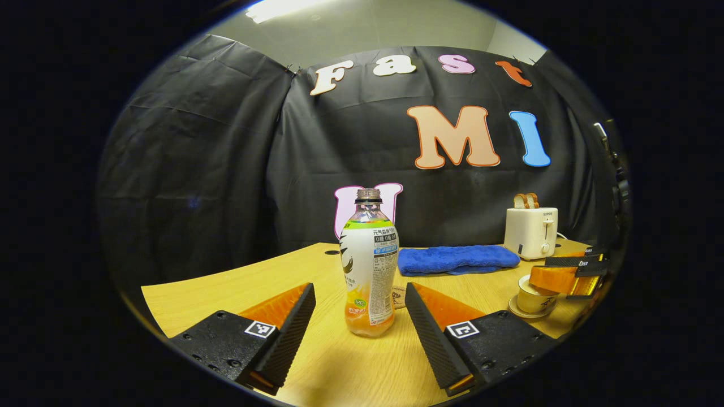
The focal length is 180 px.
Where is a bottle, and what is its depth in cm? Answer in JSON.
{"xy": [368, 238], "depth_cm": 15.2}
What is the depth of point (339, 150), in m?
0.743
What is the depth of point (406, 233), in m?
0.678
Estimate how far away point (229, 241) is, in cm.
64.2
